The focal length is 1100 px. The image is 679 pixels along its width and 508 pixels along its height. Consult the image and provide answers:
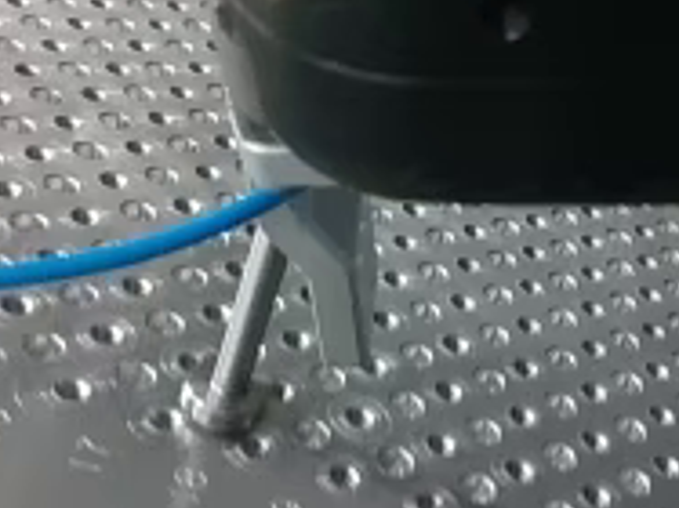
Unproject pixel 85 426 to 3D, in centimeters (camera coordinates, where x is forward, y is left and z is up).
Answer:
(23.7, 5.2, -3.6)

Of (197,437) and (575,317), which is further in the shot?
(575,317)

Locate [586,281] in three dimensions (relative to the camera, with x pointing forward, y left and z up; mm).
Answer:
(338, -77, -8)

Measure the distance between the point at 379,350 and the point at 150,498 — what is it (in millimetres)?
79

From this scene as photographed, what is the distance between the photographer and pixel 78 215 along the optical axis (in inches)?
11.69

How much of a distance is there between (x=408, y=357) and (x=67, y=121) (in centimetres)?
12.2

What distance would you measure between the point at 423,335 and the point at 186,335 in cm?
6.4

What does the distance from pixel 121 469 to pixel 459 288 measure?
0.399 ft

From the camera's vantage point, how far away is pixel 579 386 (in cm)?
29.4

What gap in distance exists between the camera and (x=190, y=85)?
366 mm

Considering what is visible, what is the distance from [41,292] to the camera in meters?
0.27

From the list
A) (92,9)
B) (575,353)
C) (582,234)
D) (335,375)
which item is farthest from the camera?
(92,9)

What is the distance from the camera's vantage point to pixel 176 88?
14.25 inches

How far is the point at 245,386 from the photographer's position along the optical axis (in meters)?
0.24

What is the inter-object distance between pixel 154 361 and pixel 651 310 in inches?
6.29

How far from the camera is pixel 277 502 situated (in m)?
0.23

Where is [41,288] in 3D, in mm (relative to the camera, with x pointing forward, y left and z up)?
(267, 68, -8)

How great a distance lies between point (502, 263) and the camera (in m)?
0.34

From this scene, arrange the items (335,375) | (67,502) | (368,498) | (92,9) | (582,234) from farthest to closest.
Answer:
(92,9) → (582,234) → (335,375) → (368,498) → (67,502)

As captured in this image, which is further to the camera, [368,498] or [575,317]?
[575,317]

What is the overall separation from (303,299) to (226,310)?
2.5 centimetres

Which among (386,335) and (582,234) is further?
(582,234)

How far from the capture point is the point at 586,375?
299 mm
